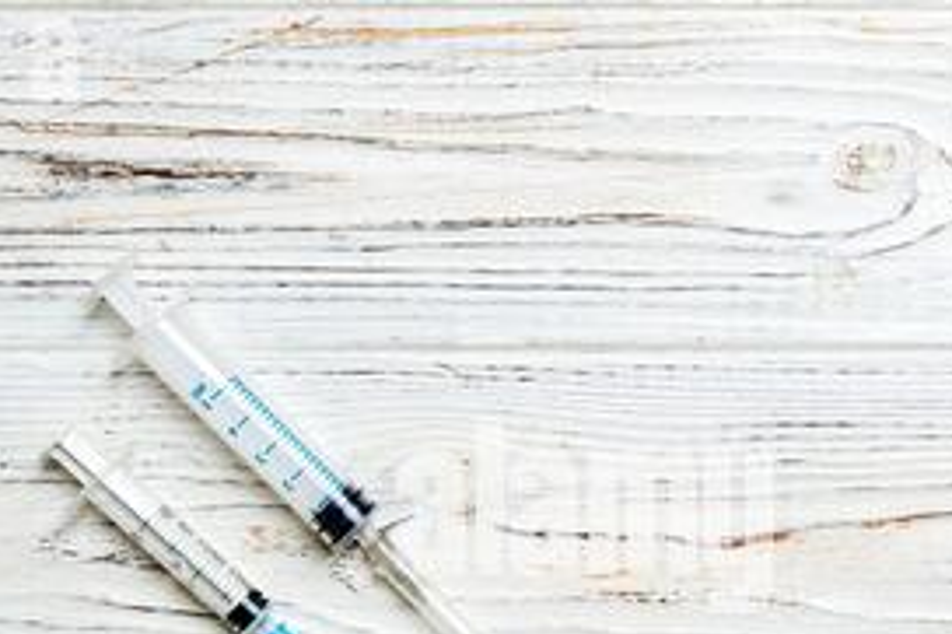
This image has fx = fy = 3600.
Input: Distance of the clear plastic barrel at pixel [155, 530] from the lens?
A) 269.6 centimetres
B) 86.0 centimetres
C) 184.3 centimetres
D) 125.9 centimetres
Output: B
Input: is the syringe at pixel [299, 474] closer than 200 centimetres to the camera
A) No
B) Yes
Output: B
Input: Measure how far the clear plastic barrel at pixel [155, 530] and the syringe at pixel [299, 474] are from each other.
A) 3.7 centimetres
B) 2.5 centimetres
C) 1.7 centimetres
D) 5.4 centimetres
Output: A
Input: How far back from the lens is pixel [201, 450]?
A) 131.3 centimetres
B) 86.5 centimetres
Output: B
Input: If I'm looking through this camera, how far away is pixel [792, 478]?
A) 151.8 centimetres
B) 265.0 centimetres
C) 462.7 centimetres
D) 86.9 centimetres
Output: D
